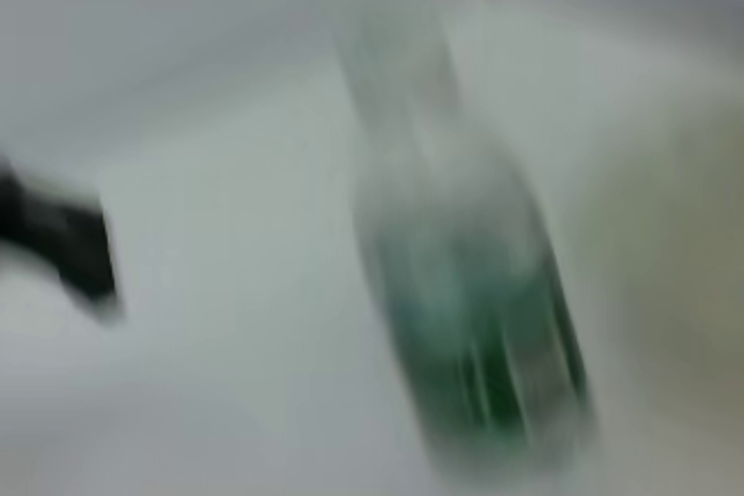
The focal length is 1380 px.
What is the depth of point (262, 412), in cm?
56.8
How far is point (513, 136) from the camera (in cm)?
74.5
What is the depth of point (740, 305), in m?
0.529
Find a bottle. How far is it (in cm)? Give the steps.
Pixel: (470, 289)
Opposite edges: (360, 259), (539, 211)
Size in pixels = √((539 − 360)² + (259 − 211)²) = 185 px
True size ≈ 5.9 cm
Depth = focal length × true size ÷ size in pixels = 1380 × 5.9 ÷ 185 = 44.0 cm
